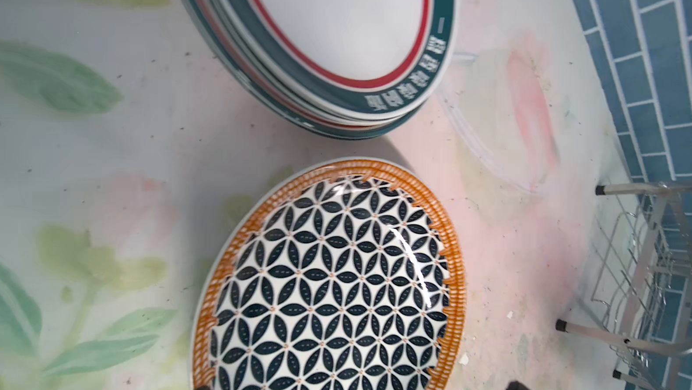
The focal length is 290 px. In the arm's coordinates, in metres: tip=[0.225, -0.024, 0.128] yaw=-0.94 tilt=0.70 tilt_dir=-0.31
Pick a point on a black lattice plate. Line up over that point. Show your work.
Black lattice plate: pixel (329, 303)
Spot straight below the gripper: (262, 297)
Offset right in the picture ≈ 0.049 m
Offset up in the picture ≈ -0.015 m
Picture right, in the arm's axes = (cos(yaw), sin(yaw)) = (cos(-0.94), sin(-0.94)) = (0.590, -0.808)
Picture up, in the arm's axes = (-sin(yaw), cos(yaw)) = (0.808, 0.590)
Move = offset right × picture right + offset up × picture up = 0.049 × (0.590, -0.808) + (-0.015) × (0.808, 0.590) = (0.017, -0.048) m
Goal = tip + move = (0.225, -0.024) + (0.017, -0.048) = (0.242, -0.072) m
Distance to move = √(0.017² + (-0.048)²) = 0.051 m
Lined up to begin with (within 0.02 m)? 0.051 ≥ 0.02, so no
